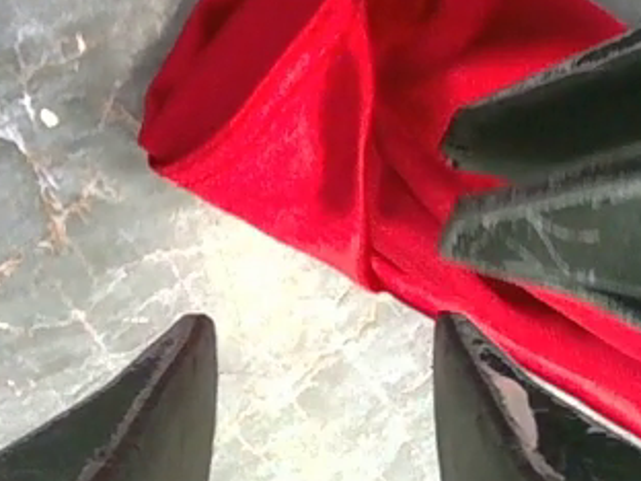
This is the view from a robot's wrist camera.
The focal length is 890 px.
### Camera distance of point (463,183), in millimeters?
Roughly 199 millimeters from the viewpoint.

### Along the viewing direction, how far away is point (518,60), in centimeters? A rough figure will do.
The camera is 20 centimeters from point (518,60).

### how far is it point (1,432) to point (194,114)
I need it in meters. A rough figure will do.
approx 0.08 meters

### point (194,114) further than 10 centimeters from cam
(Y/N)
Y

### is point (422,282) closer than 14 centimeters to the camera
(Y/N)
N

